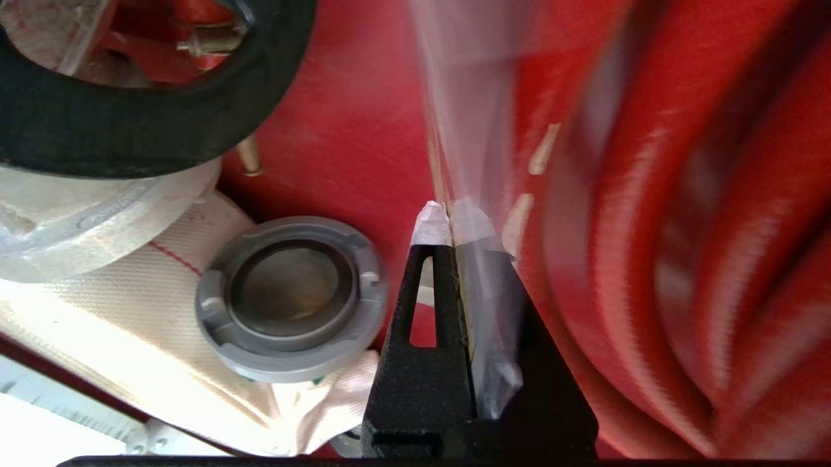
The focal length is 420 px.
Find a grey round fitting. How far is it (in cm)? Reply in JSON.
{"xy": [293, 284], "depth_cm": 25.7}
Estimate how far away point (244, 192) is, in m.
0.280
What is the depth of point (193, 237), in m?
0.251
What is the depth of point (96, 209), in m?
0.149
